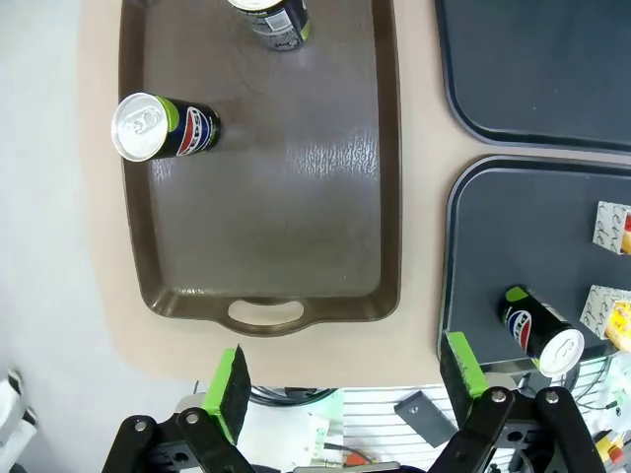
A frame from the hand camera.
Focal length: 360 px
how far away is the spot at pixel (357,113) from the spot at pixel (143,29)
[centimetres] 25.9
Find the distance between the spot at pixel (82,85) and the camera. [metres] 0.340
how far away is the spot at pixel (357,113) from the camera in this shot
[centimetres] 33.0
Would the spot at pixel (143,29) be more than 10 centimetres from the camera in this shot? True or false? true
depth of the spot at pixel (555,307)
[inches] 14.5
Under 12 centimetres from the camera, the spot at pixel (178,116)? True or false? false
